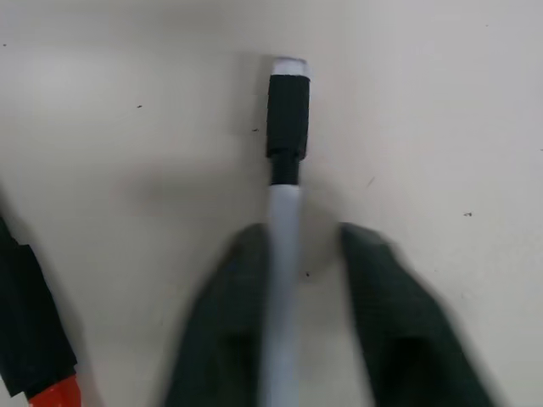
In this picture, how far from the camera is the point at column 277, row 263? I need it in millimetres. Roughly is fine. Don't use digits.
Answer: ninety-two millimetres
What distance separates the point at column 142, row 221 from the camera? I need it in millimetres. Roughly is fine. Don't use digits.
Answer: one hundred five millimetres
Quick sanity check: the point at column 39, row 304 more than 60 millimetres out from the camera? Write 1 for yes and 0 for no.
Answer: 1
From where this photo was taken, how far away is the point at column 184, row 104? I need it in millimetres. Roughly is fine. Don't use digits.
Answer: one hundred ten millimetres
